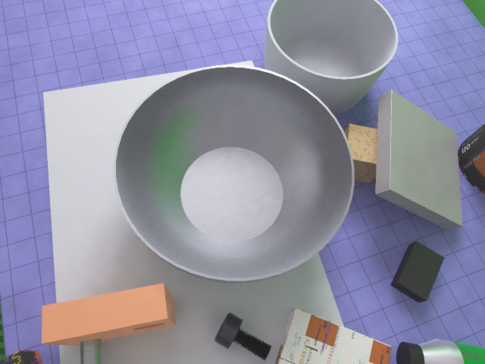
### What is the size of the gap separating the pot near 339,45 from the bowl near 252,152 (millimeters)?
26

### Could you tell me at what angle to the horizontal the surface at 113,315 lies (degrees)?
0

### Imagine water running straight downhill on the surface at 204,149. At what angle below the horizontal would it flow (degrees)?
30

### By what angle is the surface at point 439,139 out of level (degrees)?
26

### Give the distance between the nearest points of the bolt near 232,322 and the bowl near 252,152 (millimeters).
37

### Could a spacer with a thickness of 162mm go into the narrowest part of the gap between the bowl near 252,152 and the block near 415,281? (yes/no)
No.

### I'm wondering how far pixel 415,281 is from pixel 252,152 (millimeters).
232

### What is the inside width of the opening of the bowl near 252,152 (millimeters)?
227

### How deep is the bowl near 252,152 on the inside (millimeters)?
81

